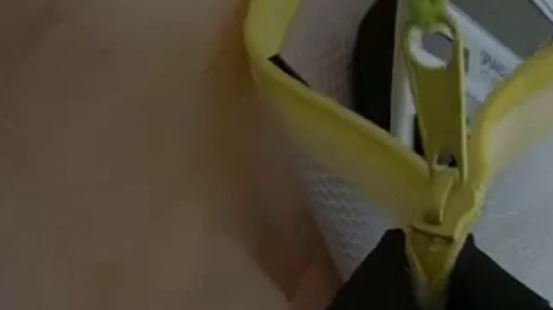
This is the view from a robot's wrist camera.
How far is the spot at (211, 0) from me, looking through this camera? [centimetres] Roughly 15.0 cm.
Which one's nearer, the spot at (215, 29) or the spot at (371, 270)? The spot at (371, 270).
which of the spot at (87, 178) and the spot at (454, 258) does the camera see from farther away The spot at (87, 178).
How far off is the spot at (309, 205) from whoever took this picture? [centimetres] Roughly 16.0 cm.
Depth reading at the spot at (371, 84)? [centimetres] Roughly 18.2 cm.
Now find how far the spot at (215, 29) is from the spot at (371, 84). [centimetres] Roughly 5.8 cm.
